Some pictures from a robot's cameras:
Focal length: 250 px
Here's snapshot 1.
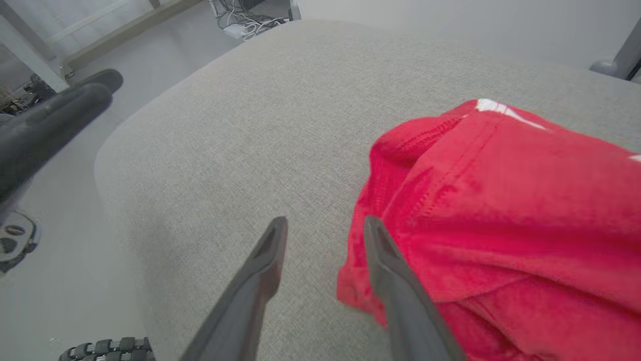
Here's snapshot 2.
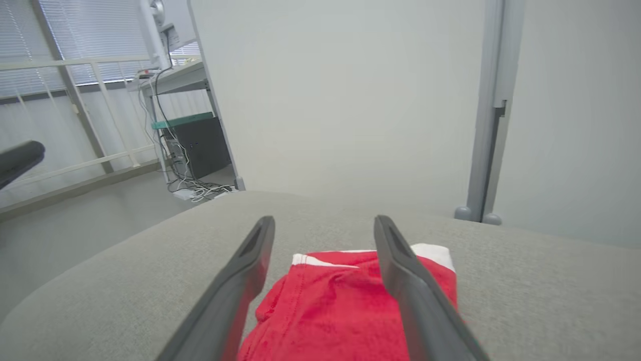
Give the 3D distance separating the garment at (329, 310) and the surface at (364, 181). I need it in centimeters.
64.6 cm

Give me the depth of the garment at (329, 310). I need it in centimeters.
18.9 cm

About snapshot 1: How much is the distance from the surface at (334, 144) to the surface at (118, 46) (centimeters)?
314.2 cm

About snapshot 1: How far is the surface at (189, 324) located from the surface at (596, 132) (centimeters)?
35.4 cm

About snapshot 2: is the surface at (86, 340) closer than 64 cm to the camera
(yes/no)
Yes

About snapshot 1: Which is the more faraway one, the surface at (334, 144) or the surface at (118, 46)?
The surface at (118, 46)

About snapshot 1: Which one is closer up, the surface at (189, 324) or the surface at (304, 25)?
The surface at (189, 324)

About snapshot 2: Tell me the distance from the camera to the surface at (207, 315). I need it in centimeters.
6.0 cm

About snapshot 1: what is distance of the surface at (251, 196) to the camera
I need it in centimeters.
22.7 cm

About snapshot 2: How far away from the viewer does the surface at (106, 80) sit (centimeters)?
228.6 cm

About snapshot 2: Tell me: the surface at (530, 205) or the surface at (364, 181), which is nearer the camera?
The surface at (530, 205)

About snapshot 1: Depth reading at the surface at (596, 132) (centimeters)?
18.6 cm

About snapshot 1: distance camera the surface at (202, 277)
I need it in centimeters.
20.3 cm

